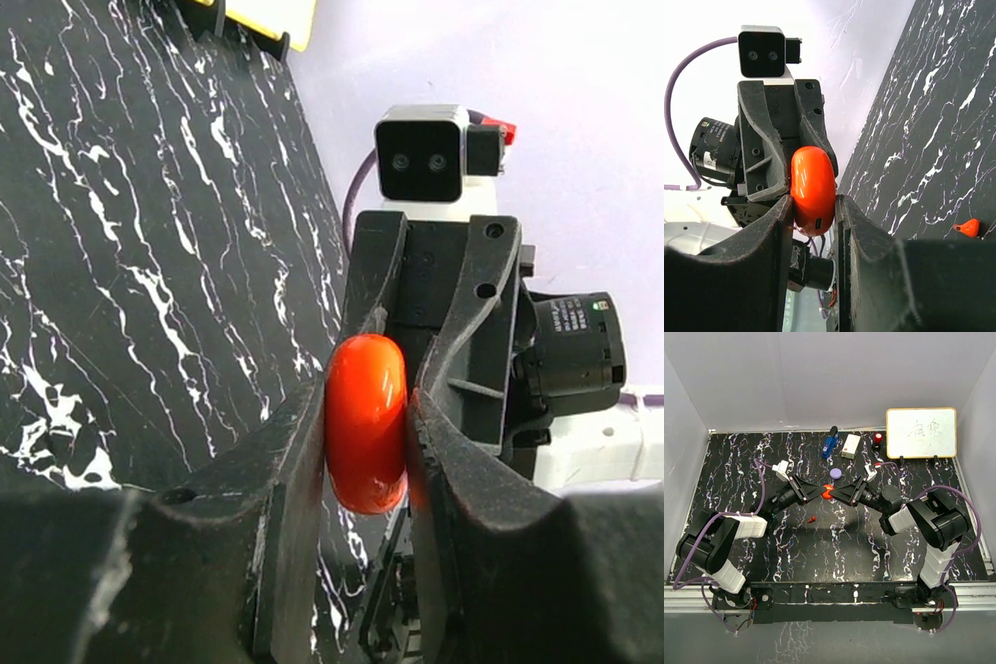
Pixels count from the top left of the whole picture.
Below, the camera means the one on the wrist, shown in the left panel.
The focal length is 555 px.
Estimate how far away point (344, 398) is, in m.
0.135
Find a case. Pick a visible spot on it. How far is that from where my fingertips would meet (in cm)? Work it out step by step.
Where the fingertips would meet: at (365, 399), depth ≈ 14.9 cm
Case: at (365, 422), depth ≈ 13.3 cm
Ahead = object depth - fingertip depth = 13.3 - 14.9 = -1.6 cm
Right of the fingertips ≈ 0.0 cm
Down from the fingertips ≈ 0.3 cm
Distance = √(ahead² + right² + down²) = √((-1.6)² + 0.0² + 0.3²) = 1.6 cm
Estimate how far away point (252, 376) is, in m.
0.414
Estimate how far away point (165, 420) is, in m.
0.314
